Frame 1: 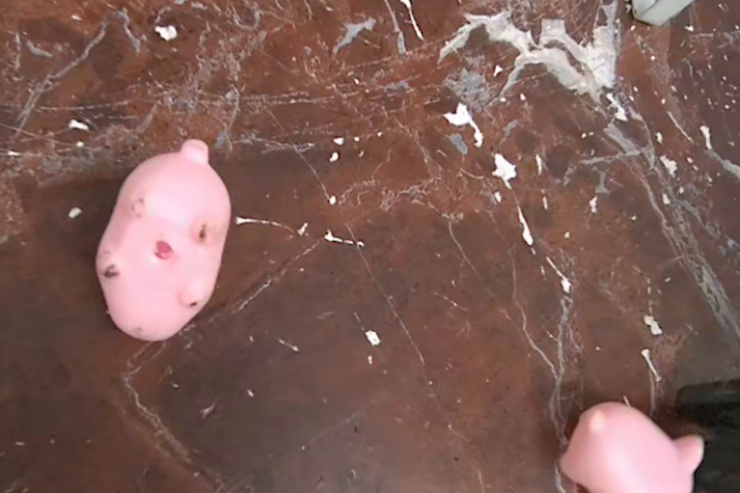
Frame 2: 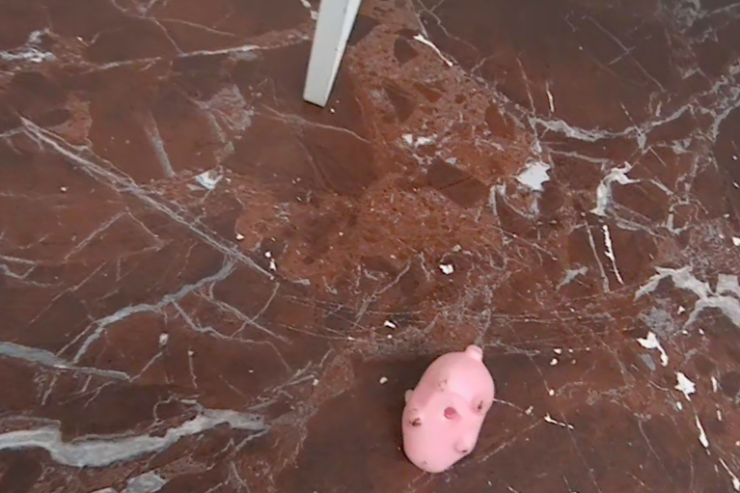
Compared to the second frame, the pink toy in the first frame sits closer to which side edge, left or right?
left
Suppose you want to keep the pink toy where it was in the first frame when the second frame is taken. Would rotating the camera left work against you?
yes
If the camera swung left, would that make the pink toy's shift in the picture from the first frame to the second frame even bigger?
yes
